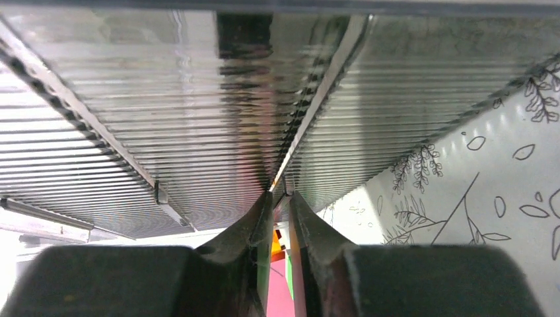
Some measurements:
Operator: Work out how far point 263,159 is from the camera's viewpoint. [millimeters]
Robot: 106 mm.
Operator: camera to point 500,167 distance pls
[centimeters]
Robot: 8.4 cm.
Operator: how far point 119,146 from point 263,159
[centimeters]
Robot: 4.7 cm.
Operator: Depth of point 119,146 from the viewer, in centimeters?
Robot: 8.4 cm.
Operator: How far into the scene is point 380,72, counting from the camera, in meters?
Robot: 0.065 m.
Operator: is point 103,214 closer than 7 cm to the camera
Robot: No.
